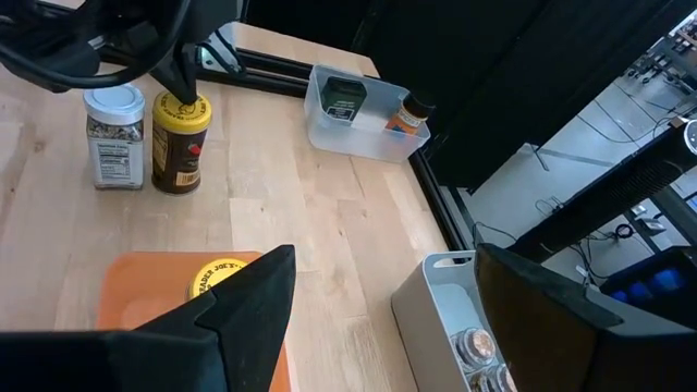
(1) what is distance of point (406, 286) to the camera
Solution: 15.2 inches
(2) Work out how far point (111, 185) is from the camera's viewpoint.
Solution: 13.7 inches
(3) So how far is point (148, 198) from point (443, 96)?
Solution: 51.7 inches
